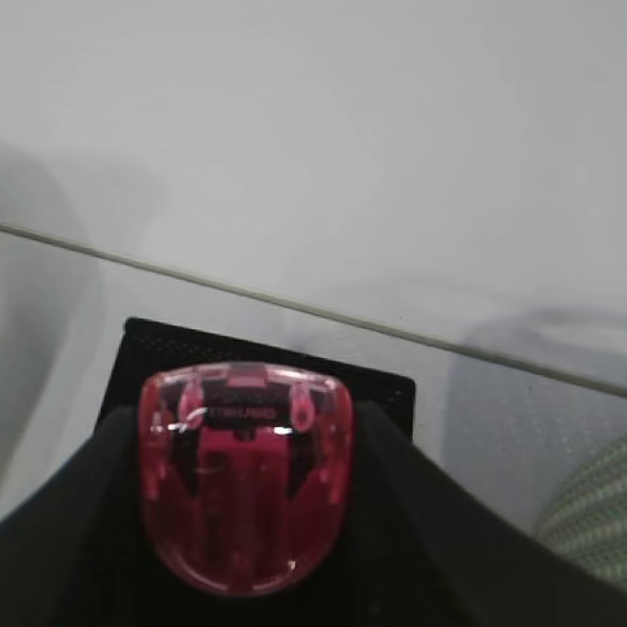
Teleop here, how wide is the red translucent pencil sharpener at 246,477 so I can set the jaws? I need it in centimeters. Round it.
3 centimeters

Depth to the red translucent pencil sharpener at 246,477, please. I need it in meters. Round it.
0.10 meters

